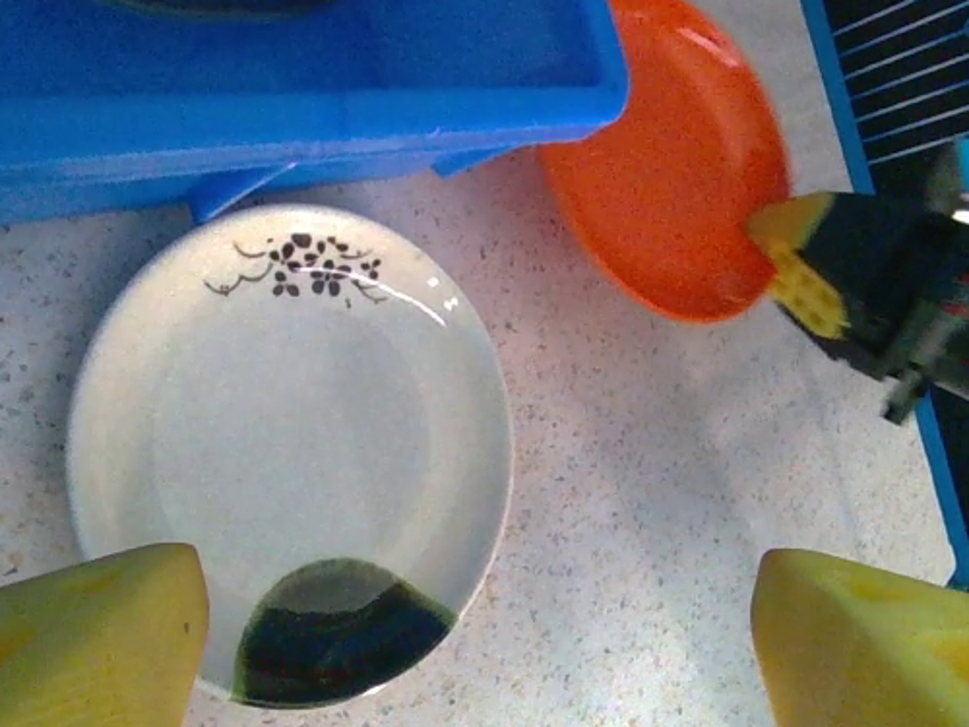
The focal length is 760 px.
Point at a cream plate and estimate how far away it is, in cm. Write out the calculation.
Pixel: (283, 429)
Edges: (134, 278), (459, 619)
Size in pixels = √((459 − 134)² + (619 − 278)²) = 471 px
Actual size ≈ 15.0 cm
Distance from the camera = focal length × actual size ÷ size in pixels = 760 × 15.0 ÷ 471 = 24.2 cm
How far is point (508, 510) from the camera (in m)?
0.297
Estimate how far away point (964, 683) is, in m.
0.061
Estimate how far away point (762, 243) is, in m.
0.341
